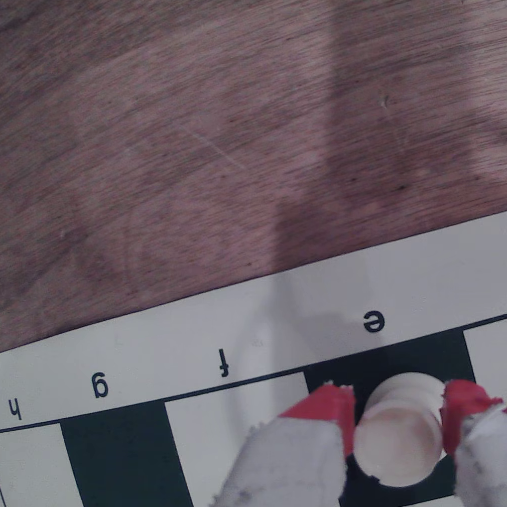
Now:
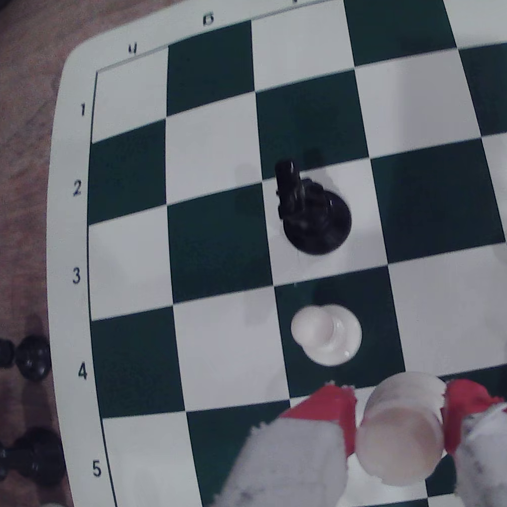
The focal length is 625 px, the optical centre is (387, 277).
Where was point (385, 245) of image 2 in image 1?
out of view
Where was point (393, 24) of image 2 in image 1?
hidden
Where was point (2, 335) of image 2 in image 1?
out of view
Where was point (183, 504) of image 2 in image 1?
out of view
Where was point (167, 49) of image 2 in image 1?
[62, 432]
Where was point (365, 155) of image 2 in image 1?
out of view
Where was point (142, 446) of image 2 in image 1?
out of view
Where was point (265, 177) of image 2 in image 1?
out of view
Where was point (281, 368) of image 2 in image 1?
out of view
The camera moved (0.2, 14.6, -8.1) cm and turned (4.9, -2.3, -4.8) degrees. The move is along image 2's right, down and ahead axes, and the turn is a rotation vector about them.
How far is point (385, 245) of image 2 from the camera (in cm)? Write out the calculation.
Same point in image 1: out of view, so can't triangulate
Depth ≈ 19.9 cm
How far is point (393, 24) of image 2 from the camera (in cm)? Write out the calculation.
Same point in image 1: hidden, so can't triangulate
Depth ≈ 21.7 cm
